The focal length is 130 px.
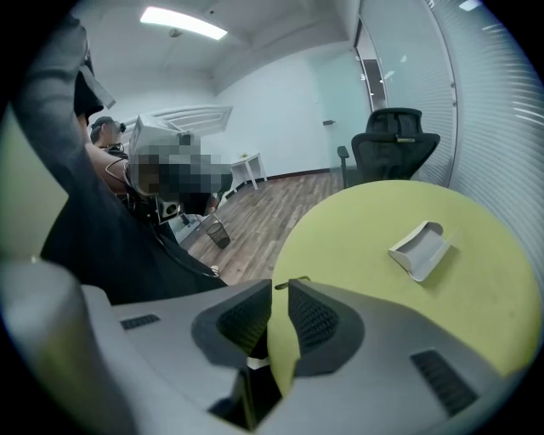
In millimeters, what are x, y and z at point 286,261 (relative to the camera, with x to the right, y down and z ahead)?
(24, 113, 298)

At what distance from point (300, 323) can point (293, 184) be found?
8.187 ft

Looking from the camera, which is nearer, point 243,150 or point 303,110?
point 303,110

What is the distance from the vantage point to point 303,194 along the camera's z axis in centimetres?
204.4

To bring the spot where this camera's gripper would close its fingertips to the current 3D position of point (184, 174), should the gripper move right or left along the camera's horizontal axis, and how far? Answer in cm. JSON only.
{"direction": "left", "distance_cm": 7.5}

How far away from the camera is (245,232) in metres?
1.66

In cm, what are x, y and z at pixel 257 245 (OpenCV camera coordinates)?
(-20.1, 35.0, 139.9)

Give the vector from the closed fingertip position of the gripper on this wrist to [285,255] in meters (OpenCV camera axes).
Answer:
(0.030, 0.050, 0.207)

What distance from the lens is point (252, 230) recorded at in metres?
1.66

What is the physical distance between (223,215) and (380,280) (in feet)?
7.83

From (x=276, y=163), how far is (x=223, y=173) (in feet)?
9.46

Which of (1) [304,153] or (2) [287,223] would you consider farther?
(1) [304,153]

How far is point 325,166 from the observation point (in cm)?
241.9

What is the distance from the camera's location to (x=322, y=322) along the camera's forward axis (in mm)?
62

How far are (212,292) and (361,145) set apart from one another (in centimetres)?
79.5

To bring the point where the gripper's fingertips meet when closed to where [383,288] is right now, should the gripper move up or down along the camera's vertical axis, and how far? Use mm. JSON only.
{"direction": "down", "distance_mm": 82}

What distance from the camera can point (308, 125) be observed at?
2081 millimetres

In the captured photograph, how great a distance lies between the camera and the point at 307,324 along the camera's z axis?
7.5 centimetres

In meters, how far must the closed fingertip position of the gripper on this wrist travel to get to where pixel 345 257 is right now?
0.22

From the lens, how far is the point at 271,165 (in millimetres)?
2836

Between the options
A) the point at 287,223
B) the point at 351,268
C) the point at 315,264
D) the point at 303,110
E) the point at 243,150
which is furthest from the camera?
the point at 243,150

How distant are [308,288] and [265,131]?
2985 millimetres

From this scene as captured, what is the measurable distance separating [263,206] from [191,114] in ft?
7.18

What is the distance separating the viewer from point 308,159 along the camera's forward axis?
8.130 feet

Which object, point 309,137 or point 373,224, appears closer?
point 373,224

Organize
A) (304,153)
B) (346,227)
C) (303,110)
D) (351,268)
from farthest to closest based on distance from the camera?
(304,153)
(303,110)
(346,227)
(351,268)

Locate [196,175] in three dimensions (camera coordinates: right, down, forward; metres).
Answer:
(-0.072, -0.036, 0.103)
